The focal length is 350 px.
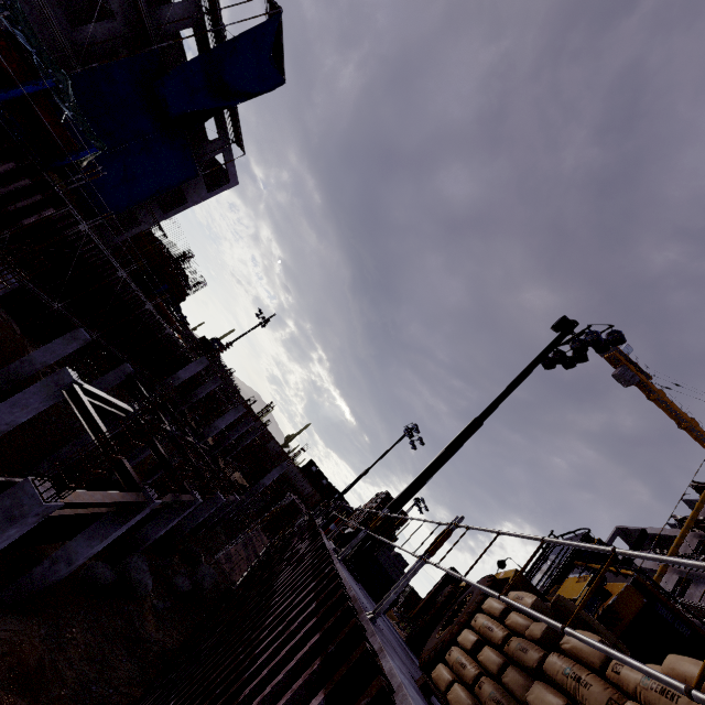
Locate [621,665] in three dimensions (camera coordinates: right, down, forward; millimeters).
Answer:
(1588, 1848, 2078)

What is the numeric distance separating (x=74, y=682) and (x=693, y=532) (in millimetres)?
44195

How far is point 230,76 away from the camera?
21594 mm

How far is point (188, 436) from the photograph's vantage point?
84.8 ft

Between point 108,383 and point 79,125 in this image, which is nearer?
point 79,125

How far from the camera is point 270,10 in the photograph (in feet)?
71.7

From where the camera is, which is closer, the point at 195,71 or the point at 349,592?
the point at 349,592

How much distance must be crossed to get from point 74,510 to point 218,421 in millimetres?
18930

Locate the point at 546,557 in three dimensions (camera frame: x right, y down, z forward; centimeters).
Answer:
(448, 474, 812)

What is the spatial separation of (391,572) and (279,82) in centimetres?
3378

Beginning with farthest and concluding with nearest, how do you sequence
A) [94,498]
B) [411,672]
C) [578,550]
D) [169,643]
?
[169,643] > [94,498] > [578,550] > [411,672]

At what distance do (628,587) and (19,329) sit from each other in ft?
88.4

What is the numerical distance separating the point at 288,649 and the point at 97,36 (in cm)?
2668

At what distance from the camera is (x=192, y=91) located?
2077 cm

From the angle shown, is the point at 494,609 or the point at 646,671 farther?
the point at 494,609

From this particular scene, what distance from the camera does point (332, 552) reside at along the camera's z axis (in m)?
7.61

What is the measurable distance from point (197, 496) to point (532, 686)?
51.8ft

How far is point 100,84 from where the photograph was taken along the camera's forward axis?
17.9 metres

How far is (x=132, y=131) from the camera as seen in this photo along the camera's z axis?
20.5 m

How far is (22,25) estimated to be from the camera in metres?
7.65

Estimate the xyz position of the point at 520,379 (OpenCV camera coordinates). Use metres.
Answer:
(5.61, 0.90, 11.77)

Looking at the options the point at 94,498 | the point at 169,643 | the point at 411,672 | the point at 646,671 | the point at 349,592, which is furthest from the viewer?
the point at 169,643

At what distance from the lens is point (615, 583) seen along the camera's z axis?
5.05m
